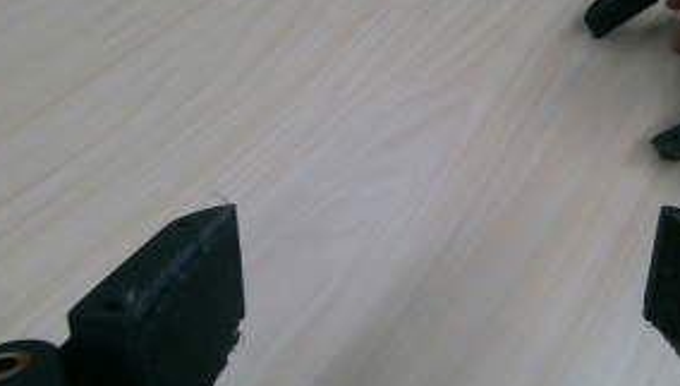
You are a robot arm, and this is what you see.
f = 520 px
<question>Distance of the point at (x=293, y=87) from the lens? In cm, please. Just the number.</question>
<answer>28.9</answer>
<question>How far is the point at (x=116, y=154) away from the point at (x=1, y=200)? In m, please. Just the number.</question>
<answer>0.052</answer>
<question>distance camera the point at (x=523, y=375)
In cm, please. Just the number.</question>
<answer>20.4</answer>
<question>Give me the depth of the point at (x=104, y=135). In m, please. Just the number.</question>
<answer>0.275</answer>
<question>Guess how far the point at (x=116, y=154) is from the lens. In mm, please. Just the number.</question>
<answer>268</answer>
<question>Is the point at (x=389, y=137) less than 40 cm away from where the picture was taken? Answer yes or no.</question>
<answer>yes</answer>
